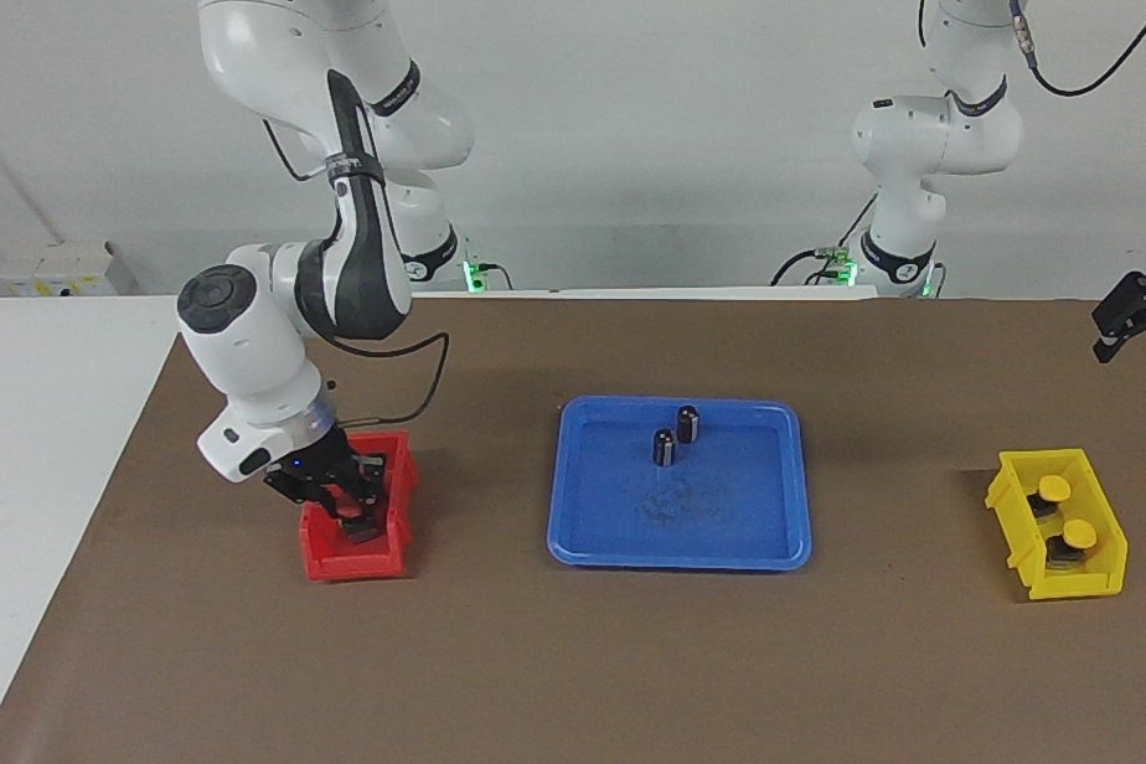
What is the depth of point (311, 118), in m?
0.721
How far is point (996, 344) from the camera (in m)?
1.196
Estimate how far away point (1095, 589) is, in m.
0.930
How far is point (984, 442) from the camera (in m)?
1.083
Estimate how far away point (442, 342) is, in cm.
117.7
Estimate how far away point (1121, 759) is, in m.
0.838
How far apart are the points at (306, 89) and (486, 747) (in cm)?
69.2
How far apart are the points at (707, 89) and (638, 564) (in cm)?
112.8
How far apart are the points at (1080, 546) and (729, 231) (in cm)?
124.5
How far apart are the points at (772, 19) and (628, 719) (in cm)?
134.0
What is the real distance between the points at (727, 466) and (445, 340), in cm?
48.7
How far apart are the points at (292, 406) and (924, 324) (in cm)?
92.8
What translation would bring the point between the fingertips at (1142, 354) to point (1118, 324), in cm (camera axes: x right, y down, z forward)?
-6.4, -1.9, -6.5
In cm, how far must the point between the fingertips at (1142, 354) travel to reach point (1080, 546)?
28.5
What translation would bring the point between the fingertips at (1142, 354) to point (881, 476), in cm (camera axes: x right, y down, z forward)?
-17.1, 13.3, 29.6
